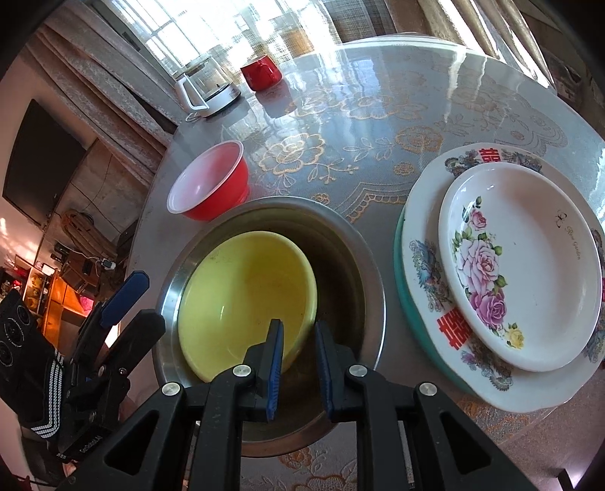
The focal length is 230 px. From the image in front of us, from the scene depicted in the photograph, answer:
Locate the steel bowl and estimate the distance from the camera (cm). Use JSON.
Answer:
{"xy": [340, 242], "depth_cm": 13.2}

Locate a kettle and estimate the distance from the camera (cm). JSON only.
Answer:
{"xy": [208, 87], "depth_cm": 46.0}

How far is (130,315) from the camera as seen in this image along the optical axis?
275 mm

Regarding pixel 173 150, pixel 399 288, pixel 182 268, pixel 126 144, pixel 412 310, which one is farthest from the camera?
pixel 126 144

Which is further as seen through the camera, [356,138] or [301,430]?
[356,138]

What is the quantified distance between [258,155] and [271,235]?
0.204 m

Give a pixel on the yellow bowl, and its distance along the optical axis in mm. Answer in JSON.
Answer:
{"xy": [242, 298], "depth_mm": 179}

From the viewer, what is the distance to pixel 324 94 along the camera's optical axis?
333mm

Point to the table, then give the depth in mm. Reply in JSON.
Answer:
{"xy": [378, 113], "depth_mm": 251}

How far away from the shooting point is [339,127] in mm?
265

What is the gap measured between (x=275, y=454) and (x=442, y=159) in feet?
0.716

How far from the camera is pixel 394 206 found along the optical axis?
0.184 metres

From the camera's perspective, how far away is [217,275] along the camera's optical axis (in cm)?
17.8

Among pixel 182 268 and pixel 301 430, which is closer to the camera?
pixel 301 430

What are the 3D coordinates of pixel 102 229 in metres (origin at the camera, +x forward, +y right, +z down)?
(1.256, -1.443, -0.255)

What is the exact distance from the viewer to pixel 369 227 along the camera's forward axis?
0.609 ft

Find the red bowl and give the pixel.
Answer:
(212,185)

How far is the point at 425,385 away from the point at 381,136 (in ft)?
0.844

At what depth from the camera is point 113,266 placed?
1282 millimetres

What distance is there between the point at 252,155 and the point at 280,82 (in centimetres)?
33.8

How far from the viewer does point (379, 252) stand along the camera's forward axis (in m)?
0.173

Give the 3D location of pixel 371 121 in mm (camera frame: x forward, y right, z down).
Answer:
(248, 96, -185)
